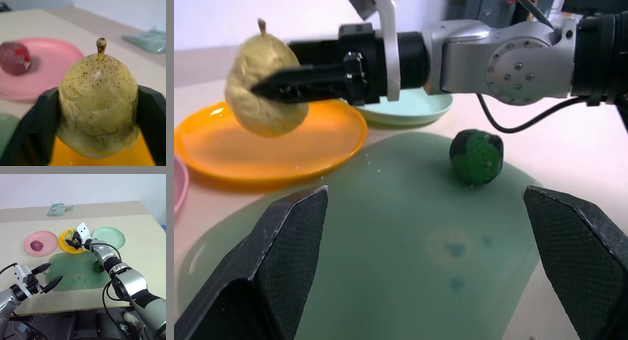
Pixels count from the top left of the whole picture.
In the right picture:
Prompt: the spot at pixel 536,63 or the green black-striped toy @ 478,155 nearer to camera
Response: It looks like the spot at pixel 536,63 is nearer.

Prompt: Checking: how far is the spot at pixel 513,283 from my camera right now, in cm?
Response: The camera is 20.3 centimetres from the spot at pixel 513,283.

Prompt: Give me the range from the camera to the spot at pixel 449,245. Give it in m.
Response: Depth: 0.226 metres.

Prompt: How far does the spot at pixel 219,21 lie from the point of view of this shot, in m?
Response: The depth is 0.576 metres.

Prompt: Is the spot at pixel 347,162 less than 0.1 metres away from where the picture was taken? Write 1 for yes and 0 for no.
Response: 0

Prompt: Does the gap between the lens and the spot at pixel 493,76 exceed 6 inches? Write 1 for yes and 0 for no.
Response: 1

